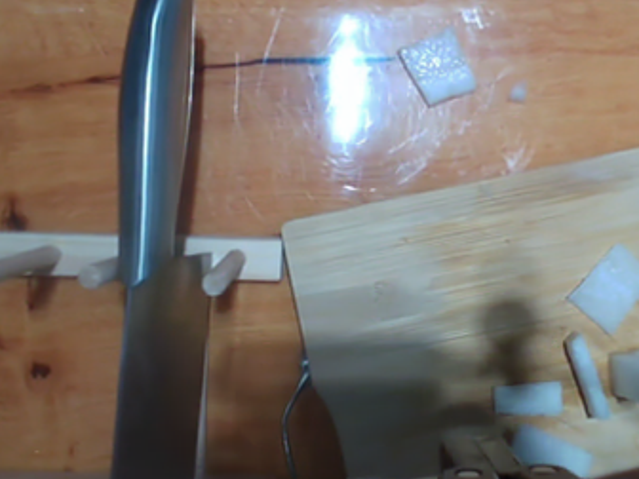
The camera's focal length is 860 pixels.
what depth is the spot at (59, 234) at
A) 7.6 inches
B) 15.7 inches
Answer:
B
What's the z-distance of the spot at (172, 75) from the camera?
A) 6.3 inches
B) 12.5 inches
Answer:
B
Depth to the spot at (248, 270), please.
A) 15.7 inches
B) 30.2 inches
Answer:
A
The spot at (558, 419): more than 30 inches from the lens or not?
A) No
B) Yes
Answer:
A
Is the gap between the camera and the spot at (333, 305) smaller than 9 inches?
A) Yes
B) No
Answer:
B
